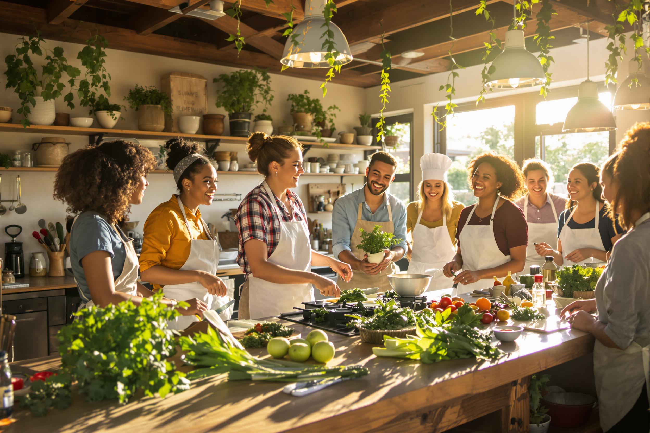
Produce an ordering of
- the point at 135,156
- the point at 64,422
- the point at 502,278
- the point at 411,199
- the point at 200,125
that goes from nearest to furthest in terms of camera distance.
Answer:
the point at 64,422 → the point at 135,156 → the point at 502,278 → the point at 200,125 → the point at 411,199

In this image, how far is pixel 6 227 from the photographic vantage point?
4.57 m

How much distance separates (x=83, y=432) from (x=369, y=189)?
9.41 ft

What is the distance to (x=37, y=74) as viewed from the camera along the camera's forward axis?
15.1 feet

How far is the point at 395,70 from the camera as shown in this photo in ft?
21.3

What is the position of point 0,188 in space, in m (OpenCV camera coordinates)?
(-2.71, -0.24, 4.54)

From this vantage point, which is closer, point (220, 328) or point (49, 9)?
point (220, 328)

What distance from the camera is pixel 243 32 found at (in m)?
4.74

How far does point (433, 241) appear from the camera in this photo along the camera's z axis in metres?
4.25

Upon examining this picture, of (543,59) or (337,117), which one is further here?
(337,117)

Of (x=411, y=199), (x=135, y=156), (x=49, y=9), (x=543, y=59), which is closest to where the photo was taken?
(x=135, y=156)

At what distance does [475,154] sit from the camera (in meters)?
6.18

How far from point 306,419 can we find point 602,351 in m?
1.40

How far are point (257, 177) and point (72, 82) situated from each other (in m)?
2.10

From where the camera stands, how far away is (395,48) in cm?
544

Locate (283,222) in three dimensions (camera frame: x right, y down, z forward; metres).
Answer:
(-0.23, 0.03, 2.99)

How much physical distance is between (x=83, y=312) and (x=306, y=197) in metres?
5.03

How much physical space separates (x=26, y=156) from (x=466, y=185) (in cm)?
451

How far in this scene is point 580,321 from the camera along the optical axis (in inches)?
86.8

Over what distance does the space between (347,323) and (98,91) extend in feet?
12.4

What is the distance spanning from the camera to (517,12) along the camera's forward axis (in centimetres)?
431

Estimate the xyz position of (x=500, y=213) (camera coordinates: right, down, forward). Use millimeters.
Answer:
(1108, -21, 3426)

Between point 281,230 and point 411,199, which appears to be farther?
point 411,199
